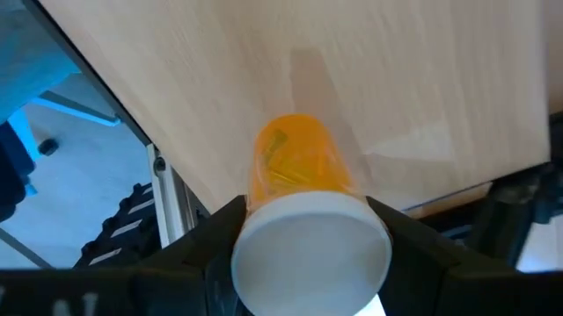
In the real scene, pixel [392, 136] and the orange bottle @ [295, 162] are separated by 81 millimeters, point to point.
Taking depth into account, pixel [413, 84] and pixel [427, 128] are 26 millimeters apart.
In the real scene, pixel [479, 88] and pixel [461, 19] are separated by 35 millimeters, point to point.
